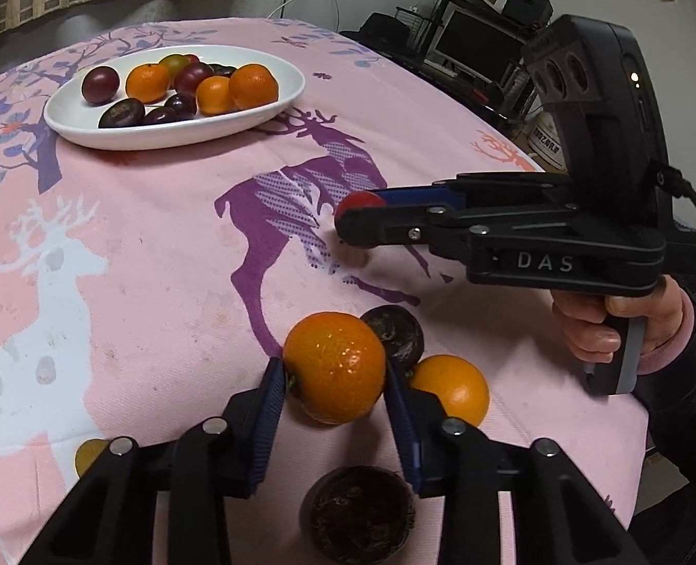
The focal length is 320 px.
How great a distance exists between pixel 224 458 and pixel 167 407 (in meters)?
0.06

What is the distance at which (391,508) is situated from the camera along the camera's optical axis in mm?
92

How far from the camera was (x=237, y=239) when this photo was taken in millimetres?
168

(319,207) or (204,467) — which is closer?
(204,467)

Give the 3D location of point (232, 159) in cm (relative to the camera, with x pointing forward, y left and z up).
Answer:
(20.3, 8.1, 8.7)

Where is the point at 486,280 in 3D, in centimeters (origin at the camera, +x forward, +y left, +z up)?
(10.1, -4.7, 0.1)

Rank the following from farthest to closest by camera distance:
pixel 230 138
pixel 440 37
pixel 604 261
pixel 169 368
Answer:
pixel 440 37 > pixel 230 138 > pixel 169 368 > pixel 604 261

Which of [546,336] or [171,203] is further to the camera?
[546,336]

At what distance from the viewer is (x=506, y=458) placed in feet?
0.23

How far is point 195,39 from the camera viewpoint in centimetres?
37.4

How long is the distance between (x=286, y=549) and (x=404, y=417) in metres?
0.07

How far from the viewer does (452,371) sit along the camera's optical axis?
0.388 feet

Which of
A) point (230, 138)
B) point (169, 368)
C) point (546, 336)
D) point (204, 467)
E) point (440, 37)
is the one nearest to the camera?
point (204, 467)

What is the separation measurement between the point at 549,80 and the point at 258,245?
18.1cm

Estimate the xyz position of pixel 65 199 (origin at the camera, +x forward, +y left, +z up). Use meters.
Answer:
(0.141, 0.183, 0.056)

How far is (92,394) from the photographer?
9.6 cm

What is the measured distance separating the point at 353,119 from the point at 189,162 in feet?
0.58

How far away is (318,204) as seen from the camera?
0.663 ft

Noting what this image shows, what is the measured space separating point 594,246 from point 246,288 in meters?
0.15

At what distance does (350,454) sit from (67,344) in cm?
13.8

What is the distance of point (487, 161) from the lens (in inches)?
13.30

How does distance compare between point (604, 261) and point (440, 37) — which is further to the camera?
point (440, 37)

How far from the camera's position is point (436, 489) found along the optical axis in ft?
0.21
